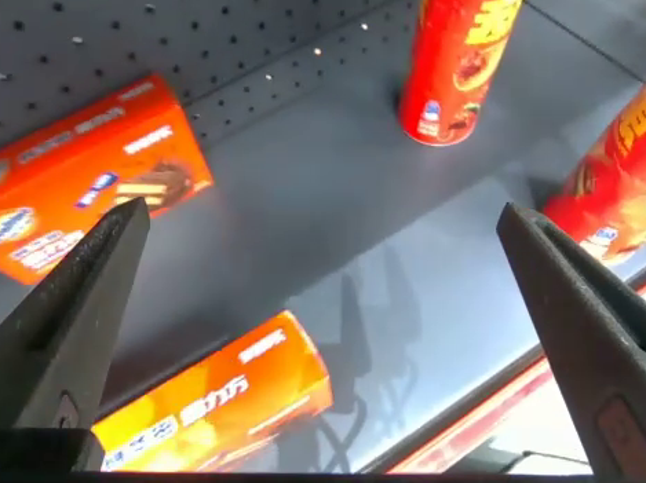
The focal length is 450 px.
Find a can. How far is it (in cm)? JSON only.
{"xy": [467, 14], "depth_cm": 27.6}
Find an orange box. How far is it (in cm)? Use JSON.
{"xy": [14, 208], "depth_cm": 29.9}
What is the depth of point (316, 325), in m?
0.33
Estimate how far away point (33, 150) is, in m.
0.30
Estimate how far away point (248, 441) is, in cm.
23.0
